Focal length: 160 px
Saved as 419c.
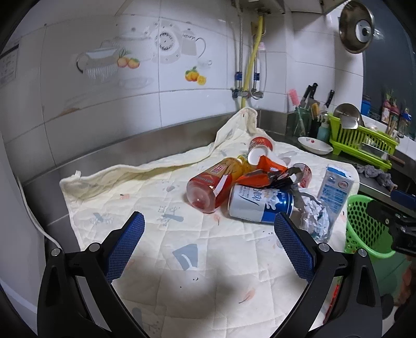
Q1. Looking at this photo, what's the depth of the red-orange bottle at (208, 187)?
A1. 276 mm.

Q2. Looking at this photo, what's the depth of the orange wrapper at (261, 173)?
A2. 250 mm.

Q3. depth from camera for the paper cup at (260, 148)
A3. 333 mm.

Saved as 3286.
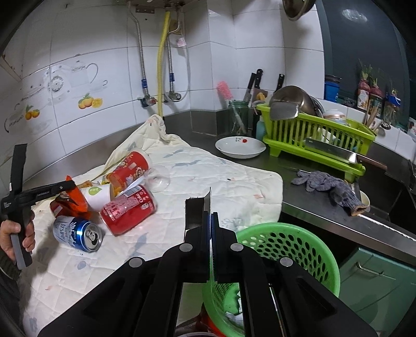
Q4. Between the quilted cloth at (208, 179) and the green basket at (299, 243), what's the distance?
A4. 285 mm.

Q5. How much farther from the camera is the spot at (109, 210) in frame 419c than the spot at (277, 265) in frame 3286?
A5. 227 mm.

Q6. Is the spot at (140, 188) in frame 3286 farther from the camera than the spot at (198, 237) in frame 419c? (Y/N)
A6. Y.

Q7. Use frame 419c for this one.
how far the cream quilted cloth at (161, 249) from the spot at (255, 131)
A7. 625 mm.

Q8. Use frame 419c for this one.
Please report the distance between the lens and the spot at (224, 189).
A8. 297 mm.

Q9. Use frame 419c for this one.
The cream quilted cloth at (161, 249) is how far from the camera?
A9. 223 mm.

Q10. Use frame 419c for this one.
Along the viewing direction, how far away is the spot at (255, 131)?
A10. 694 mm.

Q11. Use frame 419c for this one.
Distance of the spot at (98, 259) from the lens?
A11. 56 mm.

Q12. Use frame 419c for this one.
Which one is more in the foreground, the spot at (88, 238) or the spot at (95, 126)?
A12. The spot at (88, 238).

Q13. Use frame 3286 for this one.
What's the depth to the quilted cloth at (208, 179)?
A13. 422 mm.

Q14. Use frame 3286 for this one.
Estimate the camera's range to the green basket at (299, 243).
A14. 303 mm.

